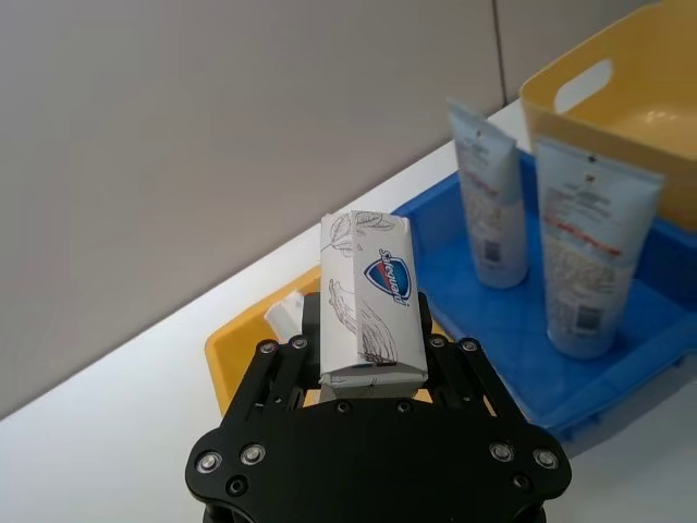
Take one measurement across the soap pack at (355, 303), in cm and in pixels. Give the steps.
Physical size ≈ 3.3 cm
Edge pixels: (320, 305), (417, 302)
Size in the image = √((417 - 320)² + (305 - 302)²) = 97 px
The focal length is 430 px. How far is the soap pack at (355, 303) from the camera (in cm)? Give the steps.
Distance = focal length × physical size / size in the image = 430 × 3.3 / 97 = 14.6 cm
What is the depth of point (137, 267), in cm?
48.4
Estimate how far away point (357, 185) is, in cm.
59.1
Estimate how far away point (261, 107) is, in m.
0.470
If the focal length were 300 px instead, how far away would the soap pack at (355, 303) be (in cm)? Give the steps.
Distance = focal length × physical size / size in the image = 300 × 3.3 / 97 = 10.2 cm
